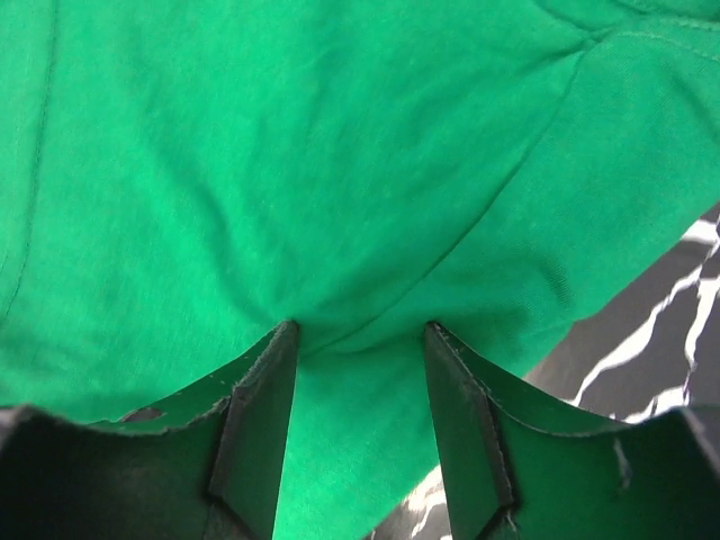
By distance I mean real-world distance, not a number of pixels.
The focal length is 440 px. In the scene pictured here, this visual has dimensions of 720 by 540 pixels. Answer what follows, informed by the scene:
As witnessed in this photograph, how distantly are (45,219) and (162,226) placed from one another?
0.149 feet

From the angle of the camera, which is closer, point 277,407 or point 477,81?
point 277,407

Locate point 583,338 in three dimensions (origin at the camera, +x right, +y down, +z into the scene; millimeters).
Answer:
(76, 22, 152)

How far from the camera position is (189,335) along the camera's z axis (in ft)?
0.528

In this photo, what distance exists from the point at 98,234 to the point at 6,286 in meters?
0.043

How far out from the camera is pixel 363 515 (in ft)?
0.569

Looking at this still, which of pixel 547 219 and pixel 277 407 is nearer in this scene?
pixel 277 407

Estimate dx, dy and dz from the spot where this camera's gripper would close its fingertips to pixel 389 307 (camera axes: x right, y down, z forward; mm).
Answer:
(11, -8, 6)

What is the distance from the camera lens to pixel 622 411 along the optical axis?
15.7 centimetres

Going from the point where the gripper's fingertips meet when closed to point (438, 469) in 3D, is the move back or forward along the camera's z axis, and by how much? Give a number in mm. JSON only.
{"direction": "forward", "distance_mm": 21}

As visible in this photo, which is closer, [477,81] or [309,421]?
[477,81]

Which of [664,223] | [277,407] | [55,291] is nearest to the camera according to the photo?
[277,407]

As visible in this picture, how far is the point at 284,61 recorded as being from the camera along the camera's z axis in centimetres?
14.3

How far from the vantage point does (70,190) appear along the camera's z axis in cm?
15.9

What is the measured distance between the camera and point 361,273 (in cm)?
15.2

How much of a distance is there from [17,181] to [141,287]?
5.9cm

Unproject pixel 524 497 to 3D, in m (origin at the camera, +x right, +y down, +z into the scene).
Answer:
(0.022, 0.031, 0.060)

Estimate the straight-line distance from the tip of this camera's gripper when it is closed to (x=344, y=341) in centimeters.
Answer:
1.2

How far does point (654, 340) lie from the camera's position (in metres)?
0.151

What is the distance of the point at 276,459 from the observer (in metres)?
0.115

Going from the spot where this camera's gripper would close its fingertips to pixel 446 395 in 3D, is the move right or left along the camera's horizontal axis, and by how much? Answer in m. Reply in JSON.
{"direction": "right", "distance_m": 0.022}

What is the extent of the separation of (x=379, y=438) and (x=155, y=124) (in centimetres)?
13.9

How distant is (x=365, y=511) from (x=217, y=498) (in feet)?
0.394

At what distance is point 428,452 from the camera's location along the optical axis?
6.44 inches

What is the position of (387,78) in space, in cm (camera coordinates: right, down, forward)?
(0.7, -6.3, 14.1)

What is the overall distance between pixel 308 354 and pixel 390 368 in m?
0.030

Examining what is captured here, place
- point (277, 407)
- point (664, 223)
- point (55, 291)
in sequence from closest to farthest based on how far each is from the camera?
point (277, 407)
point (664, 223)
point (55, 291)
